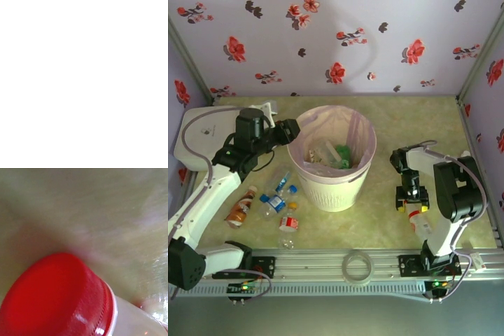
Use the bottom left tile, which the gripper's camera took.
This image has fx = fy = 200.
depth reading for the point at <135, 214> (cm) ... 6.2
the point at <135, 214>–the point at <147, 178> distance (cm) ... 1.2
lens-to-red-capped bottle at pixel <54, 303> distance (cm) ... 5.5
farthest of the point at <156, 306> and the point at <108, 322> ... point at <156, 306>
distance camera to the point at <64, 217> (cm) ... 5.8
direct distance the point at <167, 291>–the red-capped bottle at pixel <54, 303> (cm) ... 7.2
